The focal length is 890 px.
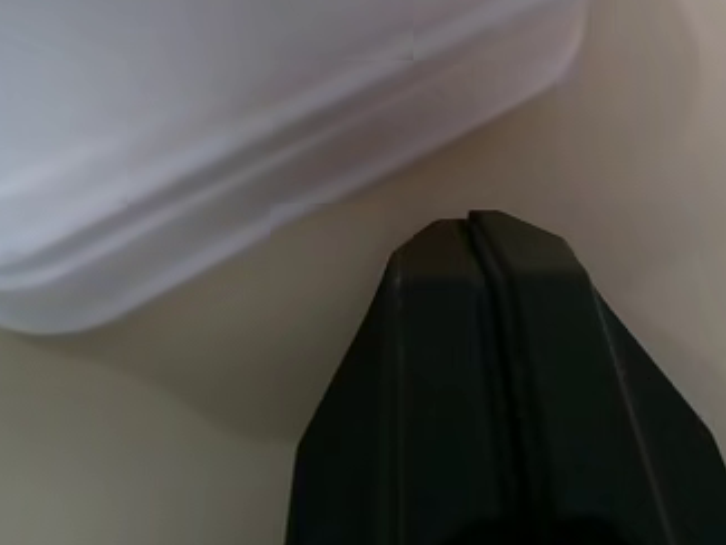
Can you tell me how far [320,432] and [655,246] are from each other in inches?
1.93

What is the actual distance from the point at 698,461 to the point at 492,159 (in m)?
0.04

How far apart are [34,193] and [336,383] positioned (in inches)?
1.22

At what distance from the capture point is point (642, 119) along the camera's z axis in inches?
3.99

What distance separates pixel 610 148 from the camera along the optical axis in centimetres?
10.0

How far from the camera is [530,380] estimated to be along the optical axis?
64 mm

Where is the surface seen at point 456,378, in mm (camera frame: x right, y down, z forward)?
(7, 8, 65)

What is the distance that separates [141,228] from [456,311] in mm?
32

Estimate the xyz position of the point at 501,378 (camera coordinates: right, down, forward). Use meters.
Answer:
(0.010, 0.008, 0.067)

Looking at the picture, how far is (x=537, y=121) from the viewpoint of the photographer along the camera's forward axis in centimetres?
9.8

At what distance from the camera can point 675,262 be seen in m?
0.10

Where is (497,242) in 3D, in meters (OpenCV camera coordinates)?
(0.012, -0.003, 0.077)

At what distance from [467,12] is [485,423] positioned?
0.04 meters

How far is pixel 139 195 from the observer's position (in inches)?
3.11

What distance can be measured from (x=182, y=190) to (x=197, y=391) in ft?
0.07

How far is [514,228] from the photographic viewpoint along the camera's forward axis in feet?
0.25

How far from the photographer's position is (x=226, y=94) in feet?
0.27

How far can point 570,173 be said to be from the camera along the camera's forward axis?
0.10 meters
